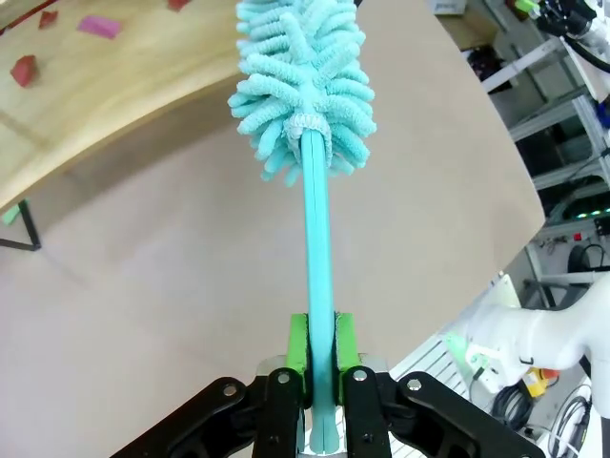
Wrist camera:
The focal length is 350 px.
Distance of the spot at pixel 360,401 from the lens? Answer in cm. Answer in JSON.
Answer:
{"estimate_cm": 9.2}
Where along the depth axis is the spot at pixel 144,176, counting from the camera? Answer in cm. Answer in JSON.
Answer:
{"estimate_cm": 40.3}
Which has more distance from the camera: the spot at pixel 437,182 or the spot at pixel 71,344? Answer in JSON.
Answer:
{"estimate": "spot at pixel 437,182"}
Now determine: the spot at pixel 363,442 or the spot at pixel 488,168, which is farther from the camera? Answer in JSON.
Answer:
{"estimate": "spot at pixel 488,168"}
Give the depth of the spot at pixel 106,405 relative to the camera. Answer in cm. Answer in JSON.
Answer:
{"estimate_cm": 35.2}
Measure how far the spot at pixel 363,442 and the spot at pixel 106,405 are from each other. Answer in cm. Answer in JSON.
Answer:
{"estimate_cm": 42.3}
